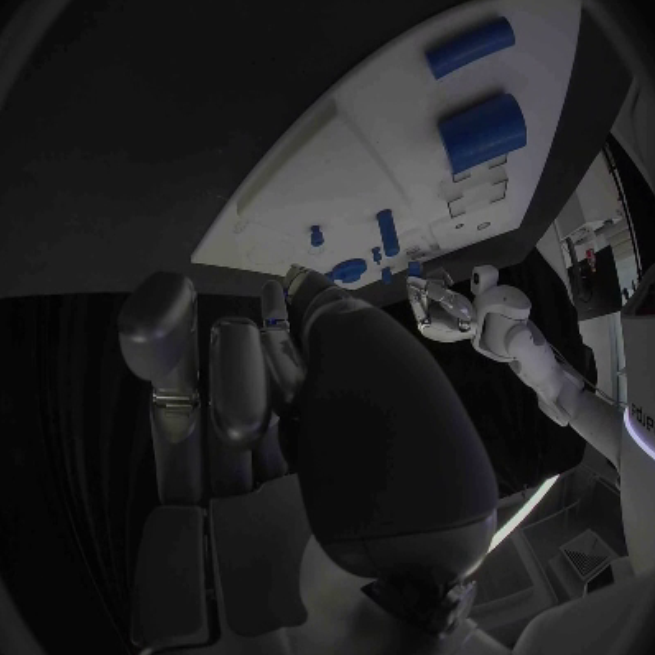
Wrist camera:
Is the board near column 394, row 145 more distant from the camera than 25 cm? Reply YES or NO.
Answer:
NO
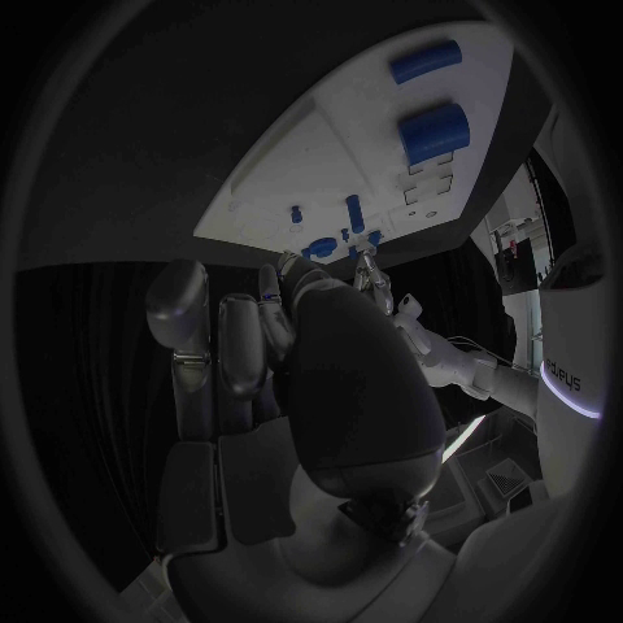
Is the spot at pixel column 260, row 147 more distant from the camera than 7 cm? Reply YES or NO.
Answer:
YES
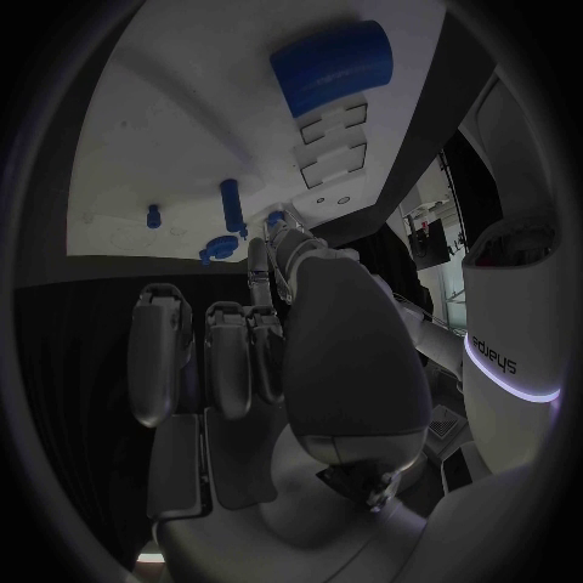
Is the spot at pixel column 160, row 137 more distant from the camera than 2.6 cm? Reply YES or NO.
Answer:
YES
